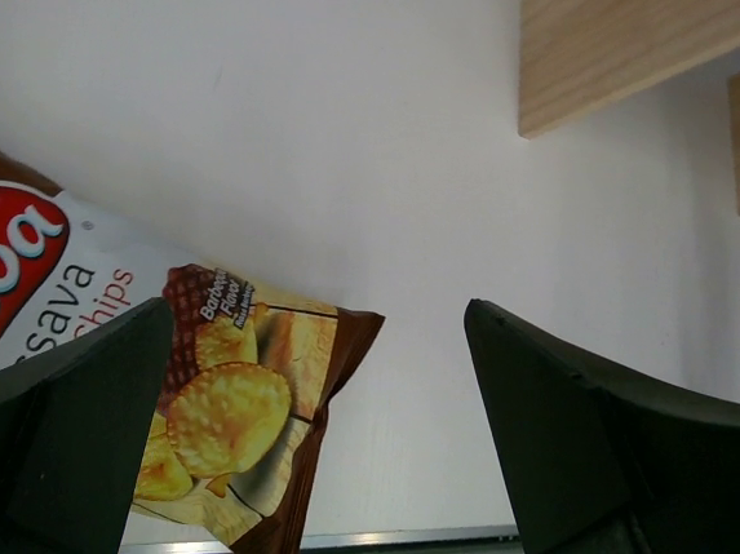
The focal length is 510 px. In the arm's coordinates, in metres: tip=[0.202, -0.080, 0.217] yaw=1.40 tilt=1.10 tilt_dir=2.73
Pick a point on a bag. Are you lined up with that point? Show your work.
Bag: at (23, 267)
Spot straight below the gripper: (218, 326)
Error right in the image ≈ -0.095 m
Error up in the image ≈ 0.025 m
Image right, in the arm's axes = (cos(yaw), sin(yaw)) = (cos(1.40), sin(1.40)) = (0.170, 0.985)
Image up, in the arm's axes = (-sin(yaw), cos(yaw)) = (-0.985, 0.170)
Move = error right × image right + error up × image up = -0.095 × (0.170, 0.985) + 0.025 × (-0.985, 0.170) = (-0.041, -0.089) m
Target = tip + move = (0.202, -0.080) + (-0.041, -0.089) = (0.161, -0.169) m
Length of the move = √((-0.041)² + (-0.089)²) = 0.098 m
Lined up (within 0.02 m)? 0.098 ≥ 0.02, so no
